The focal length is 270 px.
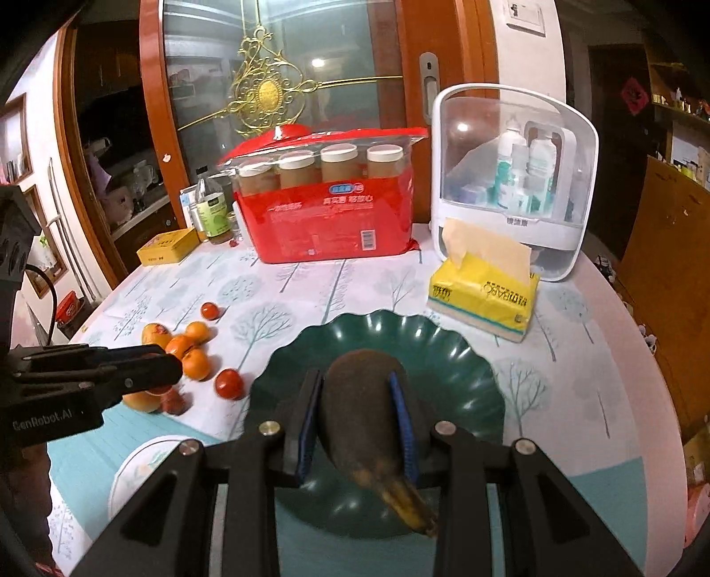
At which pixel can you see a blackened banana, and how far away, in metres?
[364, 399], 0.101 metres

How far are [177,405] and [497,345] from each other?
1.255 ft

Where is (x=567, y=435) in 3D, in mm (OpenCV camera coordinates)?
(215, 132, 189)

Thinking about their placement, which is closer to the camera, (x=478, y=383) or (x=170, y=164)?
(x=478, y=383)

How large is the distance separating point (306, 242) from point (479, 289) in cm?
28.6

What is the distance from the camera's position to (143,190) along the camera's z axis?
3.836 ft

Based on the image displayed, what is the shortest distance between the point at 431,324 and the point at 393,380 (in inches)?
7.85

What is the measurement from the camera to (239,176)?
0.367 m

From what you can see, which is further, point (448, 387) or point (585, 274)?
point (585, 274)

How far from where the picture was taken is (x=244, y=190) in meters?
0.380

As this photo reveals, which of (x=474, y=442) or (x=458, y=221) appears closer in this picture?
(x=474, y=442)

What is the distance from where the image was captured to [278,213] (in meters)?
0.401

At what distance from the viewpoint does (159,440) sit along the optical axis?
0.225m

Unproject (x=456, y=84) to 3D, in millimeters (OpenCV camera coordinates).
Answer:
(196, -432, 372)

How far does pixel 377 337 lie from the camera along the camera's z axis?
30.7cm

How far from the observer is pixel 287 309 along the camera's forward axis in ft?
1.258

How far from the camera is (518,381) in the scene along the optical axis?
0.821ft

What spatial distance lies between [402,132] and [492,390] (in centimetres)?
35.5
